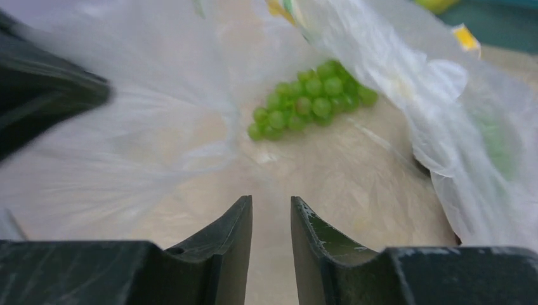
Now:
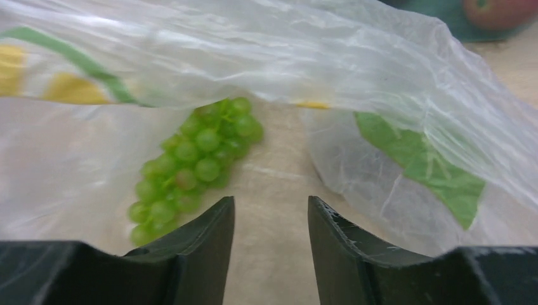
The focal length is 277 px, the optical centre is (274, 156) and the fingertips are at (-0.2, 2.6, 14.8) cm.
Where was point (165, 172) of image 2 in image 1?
[291, 95]
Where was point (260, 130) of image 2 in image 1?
[375, 98]
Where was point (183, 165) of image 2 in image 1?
[307, 95]
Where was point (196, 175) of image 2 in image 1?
[311, 106]
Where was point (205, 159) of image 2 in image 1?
[323, 98]
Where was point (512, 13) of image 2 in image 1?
out of view
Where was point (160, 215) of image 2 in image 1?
[274, 121]
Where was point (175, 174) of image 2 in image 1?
[297, 99]
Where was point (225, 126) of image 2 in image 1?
[350, 82]
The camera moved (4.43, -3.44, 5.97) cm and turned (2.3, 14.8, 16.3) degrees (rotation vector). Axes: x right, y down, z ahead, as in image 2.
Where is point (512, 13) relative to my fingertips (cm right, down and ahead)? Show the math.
Match in image 1: out of view, so can't triangulate
Estimated depth ≈ 23.0 cm
Right of the camera ≈ 20.1 cm
Down from the camera ≈ -12.0 cm
Offset = (right, down, depth) − fingertips = (20.1, -12.0, 23.0) − (-0.2, 2.6, 14.8) = (20.3, -14.6, 8.2) cm
Would the fingertips close on that exact spot? no
